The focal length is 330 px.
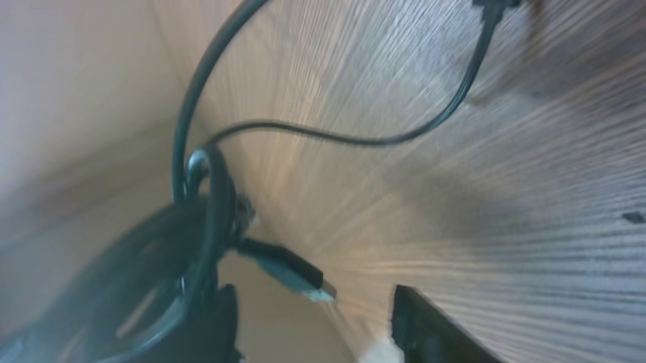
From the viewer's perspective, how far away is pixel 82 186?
30.57 inches

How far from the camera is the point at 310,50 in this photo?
216 millimetres

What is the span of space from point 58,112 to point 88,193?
0.769 ft

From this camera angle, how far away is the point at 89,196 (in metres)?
0.776

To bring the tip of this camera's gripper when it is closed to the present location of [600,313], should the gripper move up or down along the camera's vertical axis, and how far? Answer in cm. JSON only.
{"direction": "down", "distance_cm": 2.1}

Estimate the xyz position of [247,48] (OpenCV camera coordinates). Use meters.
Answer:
(-0.067, -0.123, 0.304)

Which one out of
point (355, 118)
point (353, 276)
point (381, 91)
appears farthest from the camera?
point (353, 276)

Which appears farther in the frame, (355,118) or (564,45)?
(355,118)

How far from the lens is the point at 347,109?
0.217m

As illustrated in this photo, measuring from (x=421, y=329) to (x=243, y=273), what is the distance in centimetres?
78.4

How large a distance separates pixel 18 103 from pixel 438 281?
70.6 centimetres

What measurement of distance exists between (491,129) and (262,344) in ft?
2.583

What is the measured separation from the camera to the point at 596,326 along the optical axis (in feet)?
0.466

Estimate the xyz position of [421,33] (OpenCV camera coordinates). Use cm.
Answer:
(4.2, -6.1, 13.6)

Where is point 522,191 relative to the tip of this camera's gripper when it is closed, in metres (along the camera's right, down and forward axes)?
(0.085, -0.030, 0.042)

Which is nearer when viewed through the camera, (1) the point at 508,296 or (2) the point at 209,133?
(1) the point at 508,296

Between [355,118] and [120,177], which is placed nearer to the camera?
[355,118]

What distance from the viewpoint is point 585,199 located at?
11.6 cm

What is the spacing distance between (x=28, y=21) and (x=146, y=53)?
0.185m

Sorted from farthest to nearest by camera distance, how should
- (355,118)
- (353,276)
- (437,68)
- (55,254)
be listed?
(55,254) → (353,276) → (355,118) → (437,68)

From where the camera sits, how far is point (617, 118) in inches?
3.75

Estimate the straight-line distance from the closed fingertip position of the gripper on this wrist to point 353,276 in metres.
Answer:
0.338

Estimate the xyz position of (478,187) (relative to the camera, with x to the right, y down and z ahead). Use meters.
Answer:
(0.076, 0.003, 0.156)

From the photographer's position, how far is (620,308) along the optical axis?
0.128 m

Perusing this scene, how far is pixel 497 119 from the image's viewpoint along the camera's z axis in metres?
0.128

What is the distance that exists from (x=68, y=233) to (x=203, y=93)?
1.607 feet

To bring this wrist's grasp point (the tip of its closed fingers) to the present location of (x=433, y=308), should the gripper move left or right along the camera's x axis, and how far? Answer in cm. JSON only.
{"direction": "right", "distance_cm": 2.7}
